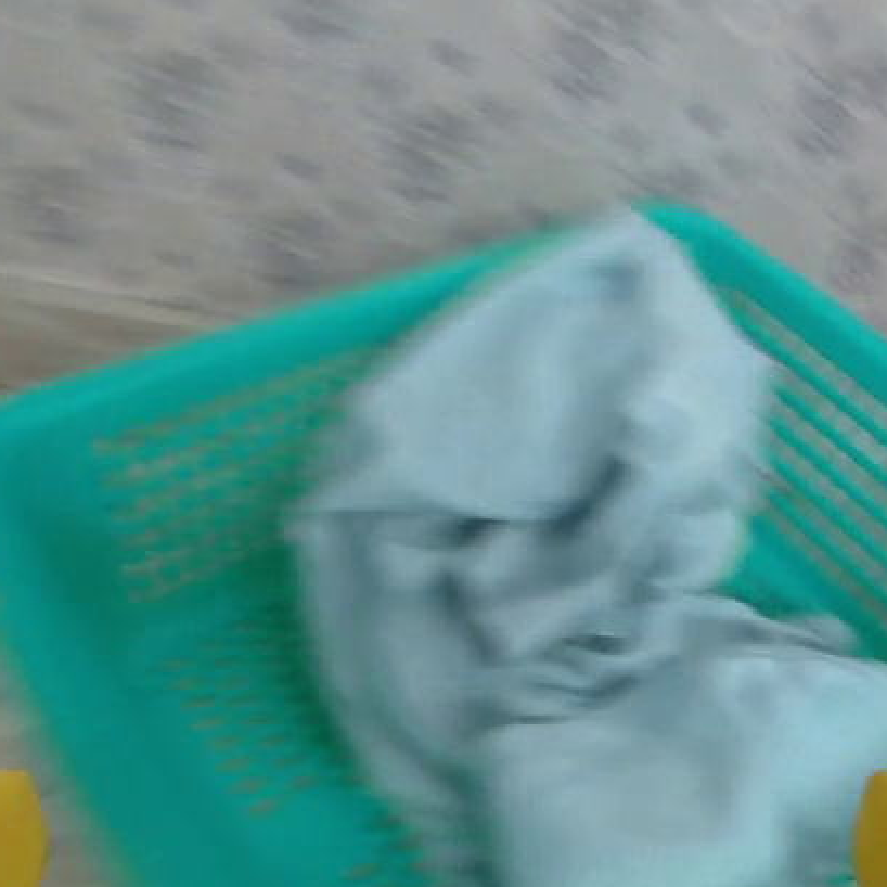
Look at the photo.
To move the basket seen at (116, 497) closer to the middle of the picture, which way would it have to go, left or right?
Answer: Right.
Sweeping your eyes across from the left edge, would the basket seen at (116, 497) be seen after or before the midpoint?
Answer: Before.
